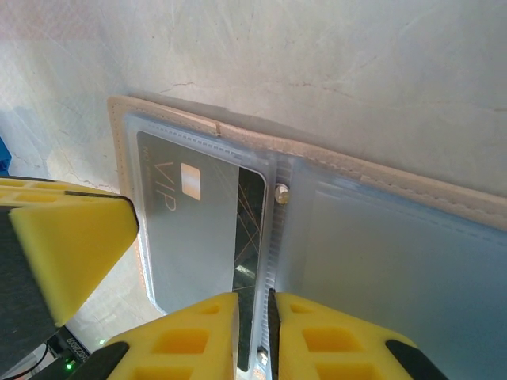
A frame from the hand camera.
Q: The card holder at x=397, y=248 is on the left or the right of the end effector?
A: right
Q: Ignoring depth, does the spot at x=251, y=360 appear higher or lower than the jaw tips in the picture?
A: lower
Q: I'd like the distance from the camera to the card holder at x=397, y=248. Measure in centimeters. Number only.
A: 7.4
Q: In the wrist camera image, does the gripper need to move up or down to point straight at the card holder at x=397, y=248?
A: up
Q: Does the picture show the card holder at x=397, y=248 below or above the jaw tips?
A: above
